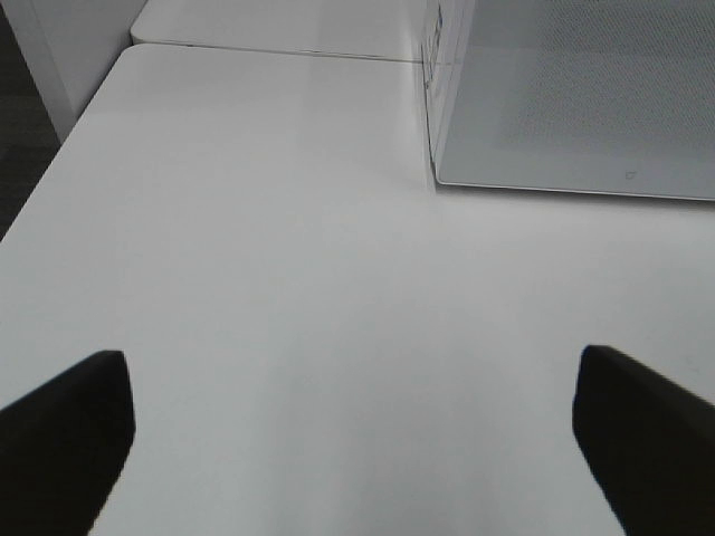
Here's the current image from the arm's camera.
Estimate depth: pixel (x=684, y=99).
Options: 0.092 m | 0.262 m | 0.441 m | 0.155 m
0.441 m
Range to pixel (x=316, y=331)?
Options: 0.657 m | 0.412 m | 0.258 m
0.412 m
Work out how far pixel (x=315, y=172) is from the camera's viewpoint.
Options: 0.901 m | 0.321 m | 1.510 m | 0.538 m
0.538 m
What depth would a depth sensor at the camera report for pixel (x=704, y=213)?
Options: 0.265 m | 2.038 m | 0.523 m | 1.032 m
0.523 m
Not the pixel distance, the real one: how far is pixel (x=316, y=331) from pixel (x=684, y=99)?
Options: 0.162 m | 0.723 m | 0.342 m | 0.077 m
0.342 m
